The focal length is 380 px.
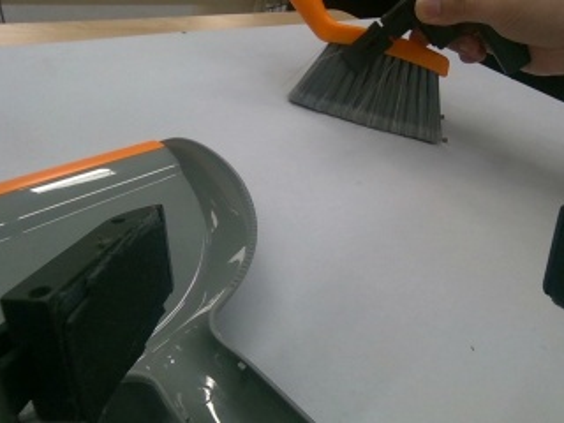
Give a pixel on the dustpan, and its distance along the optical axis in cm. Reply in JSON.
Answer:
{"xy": [76, 212], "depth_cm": 20.7}

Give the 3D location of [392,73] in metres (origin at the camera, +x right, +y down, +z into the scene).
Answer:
(0.097, -0.122, 0.328)

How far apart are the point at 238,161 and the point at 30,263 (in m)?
0.13

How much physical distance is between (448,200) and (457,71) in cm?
33.9

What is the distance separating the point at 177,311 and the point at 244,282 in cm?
3.5

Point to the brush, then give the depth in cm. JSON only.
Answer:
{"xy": [376, 83], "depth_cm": 33.2}

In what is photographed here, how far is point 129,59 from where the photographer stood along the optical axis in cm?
35.9

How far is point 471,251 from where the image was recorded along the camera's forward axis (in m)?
0.24

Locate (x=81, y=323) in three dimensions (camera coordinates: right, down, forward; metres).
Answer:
(-0.031, 0.017, 0.061)

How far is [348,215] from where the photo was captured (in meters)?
0.24

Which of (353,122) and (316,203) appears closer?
(316,203)

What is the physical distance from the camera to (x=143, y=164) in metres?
0.24

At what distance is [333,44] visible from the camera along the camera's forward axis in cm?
33.2

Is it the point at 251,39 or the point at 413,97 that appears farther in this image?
the point at 251,39

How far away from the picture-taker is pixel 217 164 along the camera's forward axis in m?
0.22

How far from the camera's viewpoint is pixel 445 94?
44.5cm

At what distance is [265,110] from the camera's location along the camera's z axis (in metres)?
0.33

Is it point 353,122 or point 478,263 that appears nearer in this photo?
point 478,263

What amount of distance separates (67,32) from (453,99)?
425 millimetres
